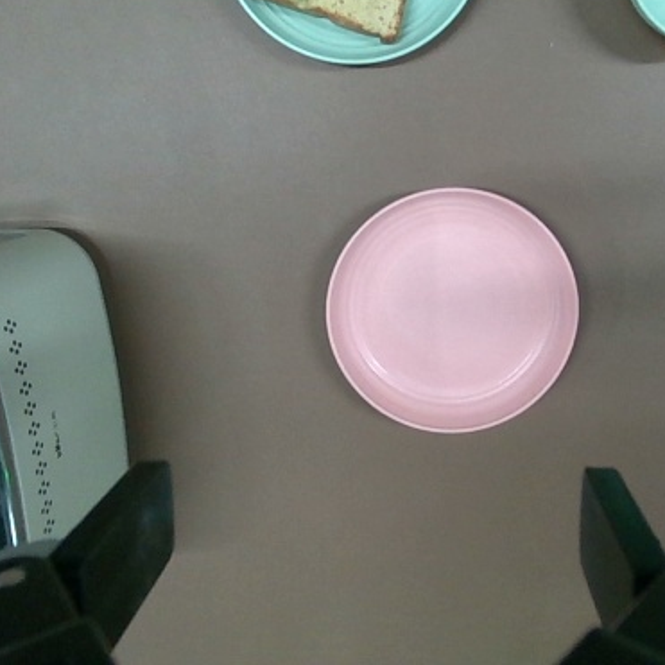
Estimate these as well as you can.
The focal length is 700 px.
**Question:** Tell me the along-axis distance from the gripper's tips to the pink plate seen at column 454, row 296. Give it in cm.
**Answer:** The pink plate seen at column 454, row 296: 39.9 centimetres.

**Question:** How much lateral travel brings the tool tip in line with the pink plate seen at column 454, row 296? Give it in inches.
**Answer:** 1.4 inches right or so.

